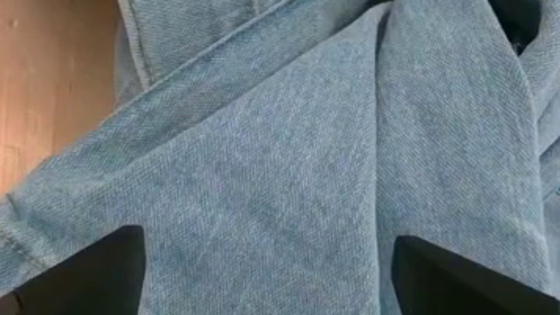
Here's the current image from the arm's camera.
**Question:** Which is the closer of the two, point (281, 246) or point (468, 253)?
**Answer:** Point (281, 246).

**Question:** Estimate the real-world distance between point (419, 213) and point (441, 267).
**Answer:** 6.3 cm.

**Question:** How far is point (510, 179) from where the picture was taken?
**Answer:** 15.2 cm.

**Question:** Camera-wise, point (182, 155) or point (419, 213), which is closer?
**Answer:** Point (182, 155).

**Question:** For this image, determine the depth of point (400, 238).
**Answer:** 11.0 cm.

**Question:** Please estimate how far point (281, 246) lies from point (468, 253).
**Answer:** 5.9 cm.

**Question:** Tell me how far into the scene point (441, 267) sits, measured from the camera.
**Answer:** 9.2 cm.

